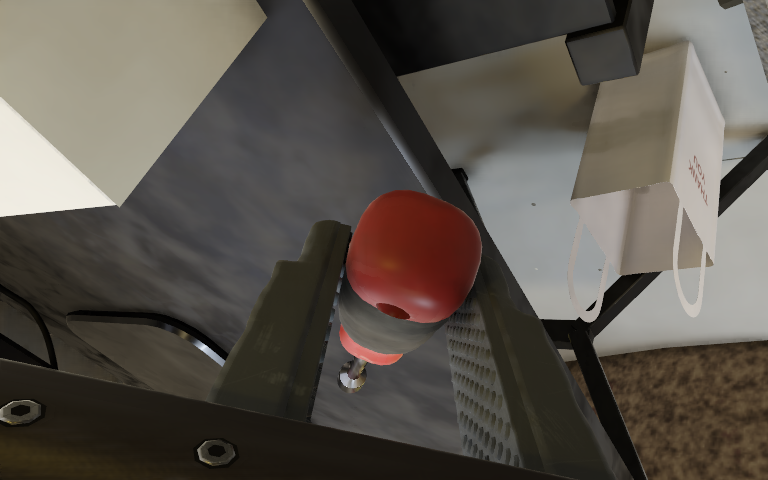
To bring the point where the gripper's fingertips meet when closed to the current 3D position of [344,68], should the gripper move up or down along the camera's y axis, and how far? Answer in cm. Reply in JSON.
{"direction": "up", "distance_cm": 7.2}

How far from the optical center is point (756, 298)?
1.334 metres

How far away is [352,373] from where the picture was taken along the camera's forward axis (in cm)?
31.4

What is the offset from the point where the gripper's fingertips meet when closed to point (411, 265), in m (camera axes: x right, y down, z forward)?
(0.002, -0.005, -0.044)

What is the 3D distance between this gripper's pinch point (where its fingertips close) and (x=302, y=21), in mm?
96

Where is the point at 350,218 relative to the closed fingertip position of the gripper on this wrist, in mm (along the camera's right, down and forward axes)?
(-21, -21, 113)

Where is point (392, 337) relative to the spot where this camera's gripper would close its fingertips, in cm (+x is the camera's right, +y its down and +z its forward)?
(-0.2, 1.7, -1.2)

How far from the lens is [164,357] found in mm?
566

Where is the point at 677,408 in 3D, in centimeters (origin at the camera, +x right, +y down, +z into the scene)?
(70.2, 40.3, 147.7)

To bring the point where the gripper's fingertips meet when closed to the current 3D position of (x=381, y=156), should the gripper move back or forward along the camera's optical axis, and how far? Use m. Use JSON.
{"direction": "forward", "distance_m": 0.069}

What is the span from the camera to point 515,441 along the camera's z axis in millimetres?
100

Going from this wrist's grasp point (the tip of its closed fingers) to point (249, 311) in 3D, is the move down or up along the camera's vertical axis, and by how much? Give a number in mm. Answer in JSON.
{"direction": "down", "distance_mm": 40}

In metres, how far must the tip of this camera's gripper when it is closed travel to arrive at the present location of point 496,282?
0.034

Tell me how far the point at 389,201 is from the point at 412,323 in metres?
0.031

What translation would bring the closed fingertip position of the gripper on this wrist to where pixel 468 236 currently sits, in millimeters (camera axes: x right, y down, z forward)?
(16, -11, -37)

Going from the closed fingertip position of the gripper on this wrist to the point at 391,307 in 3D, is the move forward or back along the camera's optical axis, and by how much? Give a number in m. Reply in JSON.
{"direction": "back", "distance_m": 0.030}

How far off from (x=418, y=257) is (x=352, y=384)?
0.205 m

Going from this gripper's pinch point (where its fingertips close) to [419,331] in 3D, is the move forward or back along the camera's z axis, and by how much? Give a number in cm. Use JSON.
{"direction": "back", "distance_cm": 2.3}

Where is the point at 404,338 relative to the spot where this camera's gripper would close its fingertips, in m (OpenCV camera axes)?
(0.001, 0.017, -0.014)

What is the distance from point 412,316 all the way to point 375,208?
0.028 meters
